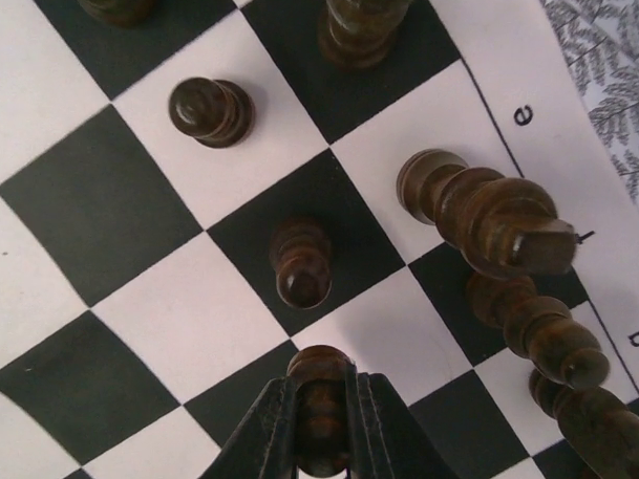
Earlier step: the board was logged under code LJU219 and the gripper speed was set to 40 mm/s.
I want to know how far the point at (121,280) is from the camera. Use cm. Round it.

12 centimeters.

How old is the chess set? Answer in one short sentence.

I can't tell the set's age from the photo.

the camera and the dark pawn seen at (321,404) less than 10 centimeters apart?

Yes.

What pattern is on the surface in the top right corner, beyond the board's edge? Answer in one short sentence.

It has a dark leafy, fern-like pattern on a pale background.

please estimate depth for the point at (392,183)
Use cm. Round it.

11 centimeters.

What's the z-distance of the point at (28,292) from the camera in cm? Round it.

12 centimeters.

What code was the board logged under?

LJU219

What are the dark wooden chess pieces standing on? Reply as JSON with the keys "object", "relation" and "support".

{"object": "dark wooden chess pieces", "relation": "on", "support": "chessboard"}

